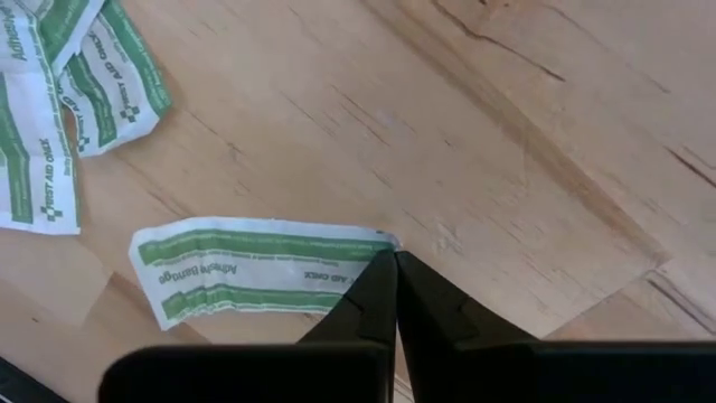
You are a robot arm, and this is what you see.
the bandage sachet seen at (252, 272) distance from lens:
11.3 cm
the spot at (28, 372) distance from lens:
14.0 cm
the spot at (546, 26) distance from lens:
7.9 cm
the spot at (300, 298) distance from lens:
11.5 cm
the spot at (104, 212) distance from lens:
10.9 cm
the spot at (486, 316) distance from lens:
6.6 cm
